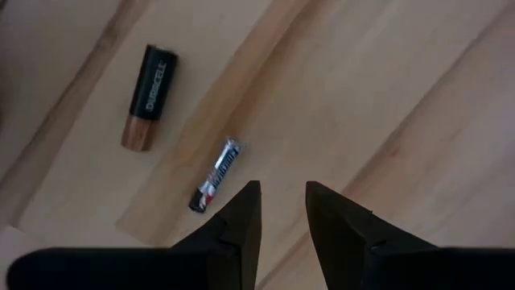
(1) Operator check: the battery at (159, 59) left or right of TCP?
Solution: left
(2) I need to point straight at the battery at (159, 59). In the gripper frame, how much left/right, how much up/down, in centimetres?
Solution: 5.3 centimetres to the left, 5.3 centimetres up
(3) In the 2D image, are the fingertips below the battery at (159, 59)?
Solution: yes
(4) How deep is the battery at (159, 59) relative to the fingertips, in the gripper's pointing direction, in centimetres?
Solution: 2.1 centimetres
